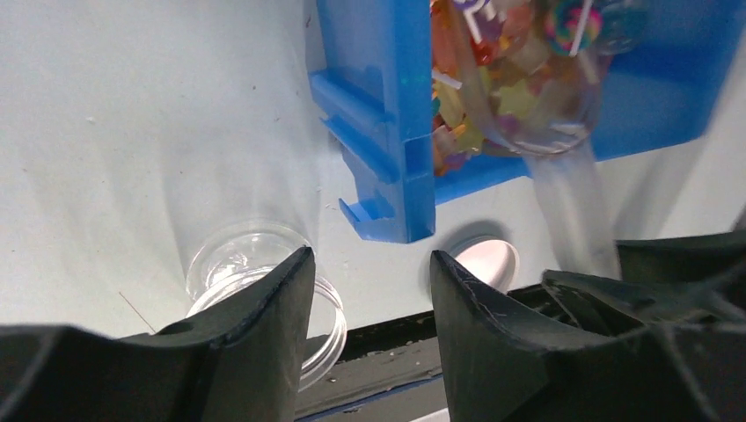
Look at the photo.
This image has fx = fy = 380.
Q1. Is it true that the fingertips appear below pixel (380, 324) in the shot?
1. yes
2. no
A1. 2. no

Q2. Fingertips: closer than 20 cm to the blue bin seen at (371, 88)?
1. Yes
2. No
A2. 1. Yes

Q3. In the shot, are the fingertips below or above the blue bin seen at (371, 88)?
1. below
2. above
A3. 1. below

